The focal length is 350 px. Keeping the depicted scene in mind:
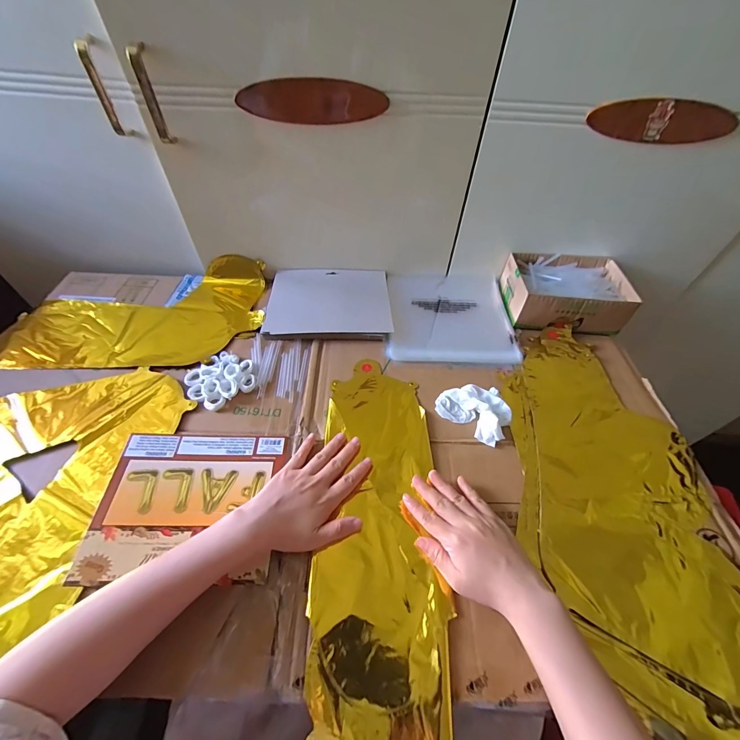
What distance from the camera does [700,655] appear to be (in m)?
0.328

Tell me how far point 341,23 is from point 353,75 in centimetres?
11.7

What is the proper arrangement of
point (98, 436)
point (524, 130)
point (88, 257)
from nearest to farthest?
point (98, 436) < point (524, 130) < point (88, 257)

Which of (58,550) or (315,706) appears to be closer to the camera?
(315,706)

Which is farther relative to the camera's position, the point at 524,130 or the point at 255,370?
the point at 524,130

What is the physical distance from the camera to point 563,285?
0.583 metres

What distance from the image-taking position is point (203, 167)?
0.543m

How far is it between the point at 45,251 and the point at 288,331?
2.690ft

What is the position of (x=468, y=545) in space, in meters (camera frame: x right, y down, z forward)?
(0.097, 0.173, 0.342)

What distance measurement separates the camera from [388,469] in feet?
1.393

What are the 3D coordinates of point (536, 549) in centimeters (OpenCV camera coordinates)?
(18.2, 19.6, 37.9)

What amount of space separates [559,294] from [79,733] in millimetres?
1214

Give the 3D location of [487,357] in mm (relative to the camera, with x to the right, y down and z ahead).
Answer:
(184, -19, 544)

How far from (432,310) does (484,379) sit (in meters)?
0.169

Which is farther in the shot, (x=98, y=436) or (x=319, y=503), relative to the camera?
(x=98, y=436)

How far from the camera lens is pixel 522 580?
318 millimetres

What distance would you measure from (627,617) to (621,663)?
0.042m

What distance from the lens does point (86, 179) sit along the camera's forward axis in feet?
3.165

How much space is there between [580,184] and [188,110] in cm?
64.9

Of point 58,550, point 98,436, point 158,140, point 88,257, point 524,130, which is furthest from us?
point 88,257

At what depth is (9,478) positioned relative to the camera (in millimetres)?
399

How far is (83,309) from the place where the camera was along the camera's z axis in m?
0.588

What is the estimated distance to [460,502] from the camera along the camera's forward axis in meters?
0.382
